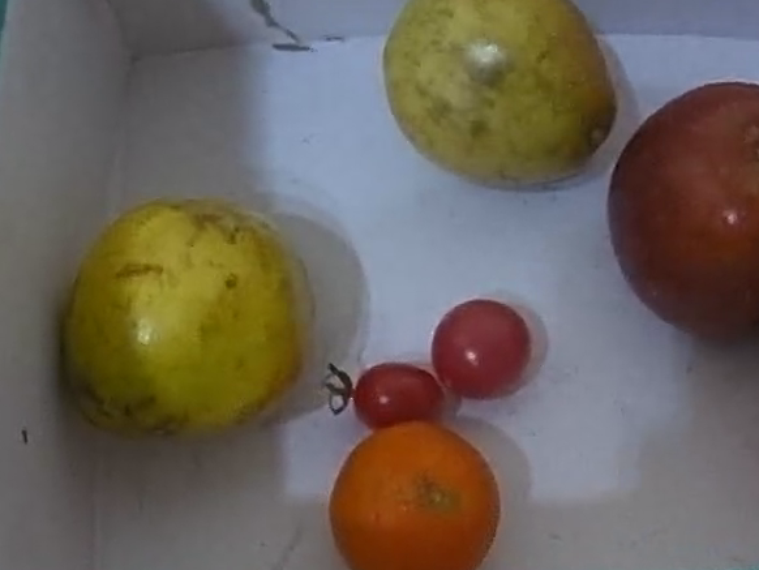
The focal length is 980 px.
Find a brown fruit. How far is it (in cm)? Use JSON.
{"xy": [725, 196], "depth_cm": 22.6}
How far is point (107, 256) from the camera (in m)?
0.229
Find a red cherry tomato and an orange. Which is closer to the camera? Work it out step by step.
Red cherry tomato: at (479, 343), depth ≈ 25.2 cm
Orange: at (414, 496), depth ≈ 22.3 cm
Compare the depths: 22.3 < 25.2
Closer: orange
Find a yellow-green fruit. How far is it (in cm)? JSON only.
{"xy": [493, 72], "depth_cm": 24.5}
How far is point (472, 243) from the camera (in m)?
0.284
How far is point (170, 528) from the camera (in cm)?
26.2
